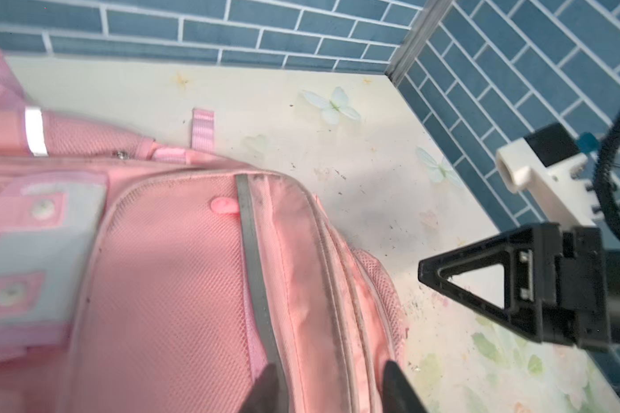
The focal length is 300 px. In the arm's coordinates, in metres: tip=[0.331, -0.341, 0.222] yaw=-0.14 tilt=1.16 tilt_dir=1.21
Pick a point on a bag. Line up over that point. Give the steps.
Bag: at (127, 268)
Spot straight below the gripper: (235, 408)
Error right in the picture: about -0.082 m
Error up in the picture: about 0.075 m
Picture right, in the arm's axes = (cos(yaw), sin(yaw)) = (cos(-0.14), sin(-0.14)) = (0.990, -0.140)
Picture up, in the arm's axes = (-sin(yaw), cos(yaw)) = (0.140, 0.990)
Move = error right * picture right + error up * picture up = -0.082 * (0.990, -0.140) + 0.075 * (0.140, 0.990) = (-0.071, 0.086) m
Target = tip + move = (0.331, -0.341) + (-0.071, 0.086) = (0.260, -0.255) m
Distance to move = sqrt((-0.071)^2 + 0.086^2) = 0.112 m
Lined up to begin with (within 0.02 m)? 0.112 >= 0.02, so no
